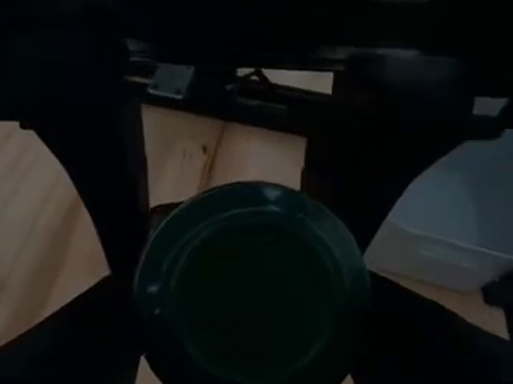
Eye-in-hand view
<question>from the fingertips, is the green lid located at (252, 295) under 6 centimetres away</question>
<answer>yes</answer>
